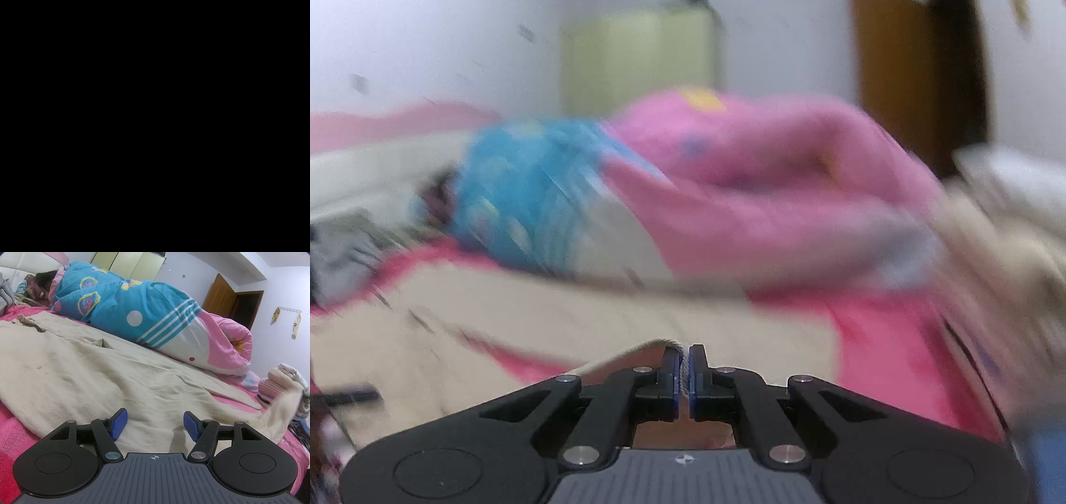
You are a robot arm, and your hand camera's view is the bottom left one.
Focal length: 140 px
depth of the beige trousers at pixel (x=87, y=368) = 17.3 cm
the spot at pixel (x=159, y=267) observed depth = 173.2 cm
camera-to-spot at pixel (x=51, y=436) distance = 6.6 cm
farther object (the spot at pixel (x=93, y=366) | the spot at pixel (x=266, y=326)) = the spot at pixel (x=266, y=326)
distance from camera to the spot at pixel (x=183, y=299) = 47.9 cm
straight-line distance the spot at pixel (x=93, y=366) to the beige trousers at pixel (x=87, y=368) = 1.1 cm
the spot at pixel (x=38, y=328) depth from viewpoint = 24.1 cm
